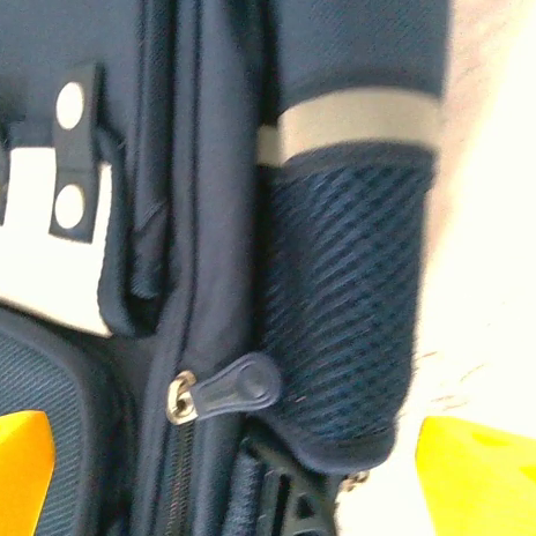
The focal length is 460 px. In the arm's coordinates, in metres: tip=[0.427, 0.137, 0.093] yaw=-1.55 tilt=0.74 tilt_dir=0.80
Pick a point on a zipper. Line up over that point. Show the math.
Zipper: at (246, 386)
Spot straight below the gripper: (272, 420)
Offset right in the picture: about -0.005 m
Offset up in the picture: about 0.008 m
Picture right, in the arm's axes = (cos(yaw), sin(yaw)) = (cos(-1.55), sin(-1.55)) = (0.021, -1.000)
Picture up, in the arm's axes = (-sin(yaw), cos(yaw)) = (1.000, 0.021)
Move = offset right * picture right + offset up * picture up = -0.005 * (0.021, -1.000) + 0.008 * (1.000, 0.021) = (0.008, 0.005) m
New position = tip + move = (0.427, 0.137) + (0.008, 0.005) = (0.435, 0.142) m
Distance to move = sqrt(0.008^2 + 0.005^2) = 0.009 m
Lined up to begin with (within 0.02 m)? 0.009 < 0.02, so yes
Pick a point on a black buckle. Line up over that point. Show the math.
Black buckle: at (297, 498)
Spot straight below the gripper: (272, 420)
Offset right in the picture: about 0.005 m
Offset up in the picture: about -0.018 m
Picture right, in the arm's axes = (cos(yaw), sin(yaw)) = (cos(-1.55), sin(-1.55)) = (0.021, -1.000)
Picture up, in the arm's axes = (-sin(yaw), cos(yaw)) = (1.000, 0.021)
Move = offset right * picture right + offset up * picture up = 0.005 * (0.021, -1.000) + (-0.018) * (1.000, 0.021) = (-0.018, -0.005) m
New position = tip + move = (0.427, 0.137) + (-0.018, -0.005) = (0.409, 0.132) m
Distance to move = sqrt((-0.018)^2 + (-0.005)^2) = 0.019 m
Lined up to begin with (within 0.02 m)? 0.019 < 0.02, so yes
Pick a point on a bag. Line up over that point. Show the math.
Bag: at (143, 221)
Spot straight below the gripper: (272, 420)
Offset right in the picture: about -0.041 m
Offset up in the picture: about 0.050 m
Picture right, in the arm's axes = (cos(yaw), sin(yaw)) = (cos(-1.55), sin(-1.55)) = (0.021, -1.000)
Picture up, in the arm's axes = (-sin(yaw), cos(yaw)) = (1.000, 0.021)
Move = offset right * picture right + offset up * picture up = -0.041 * (0.021, -1.000) + 0.050 * (1.000, 0.021) = (0.049, 0.042) m
New position = tip + move = (0.427, 0.137) + (0.049, 0.042) = (0.476, 0.179) m
Distance to move = sqrt(0.049^2 + 0.042^2) = 0.065 m
Lined up to begin with (within 0.02 m)? 0.065 >= 0.02, so no
